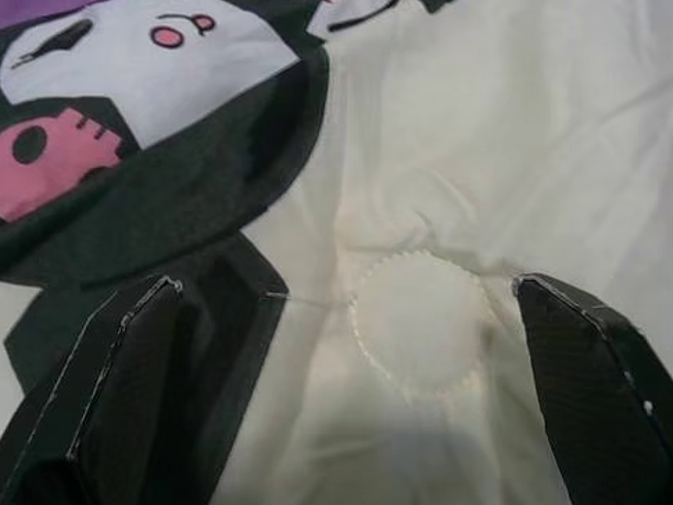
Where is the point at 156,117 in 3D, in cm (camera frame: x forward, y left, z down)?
(15.4, 5.0, -3.8)

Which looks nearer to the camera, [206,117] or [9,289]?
[9,289]

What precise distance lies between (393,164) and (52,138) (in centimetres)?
9.4

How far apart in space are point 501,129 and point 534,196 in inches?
0.89

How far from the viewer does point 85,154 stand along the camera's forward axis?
0.15 meters

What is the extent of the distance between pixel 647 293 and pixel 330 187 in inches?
3.15

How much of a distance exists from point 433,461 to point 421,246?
49 mm

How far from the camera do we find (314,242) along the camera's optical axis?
13.9 centimetres

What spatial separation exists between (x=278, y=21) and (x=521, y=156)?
0.289 feet

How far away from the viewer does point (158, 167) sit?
14.7cm

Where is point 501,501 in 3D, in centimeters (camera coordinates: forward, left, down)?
(12.3, -3.5, 5.3)

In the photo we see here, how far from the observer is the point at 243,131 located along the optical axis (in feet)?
0.50

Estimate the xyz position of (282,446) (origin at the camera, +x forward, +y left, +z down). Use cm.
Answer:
(12.2, 1.2, 4.1)

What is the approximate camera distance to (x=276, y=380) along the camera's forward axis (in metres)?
0.12

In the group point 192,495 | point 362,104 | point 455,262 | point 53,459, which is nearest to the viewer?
point 53,459

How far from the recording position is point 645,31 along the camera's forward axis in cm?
18.1

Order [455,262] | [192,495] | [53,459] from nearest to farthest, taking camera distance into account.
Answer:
[53,459] → [192,495] → [455,262]

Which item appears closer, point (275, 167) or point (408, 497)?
point (408, 497)

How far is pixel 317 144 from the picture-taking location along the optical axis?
0.15m

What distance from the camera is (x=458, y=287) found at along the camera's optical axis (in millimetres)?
136

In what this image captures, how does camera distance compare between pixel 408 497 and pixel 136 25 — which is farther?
pixel 136 25

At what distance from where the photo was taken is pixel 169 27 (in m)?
0.17

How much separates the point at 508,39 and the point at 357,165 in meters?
0.07
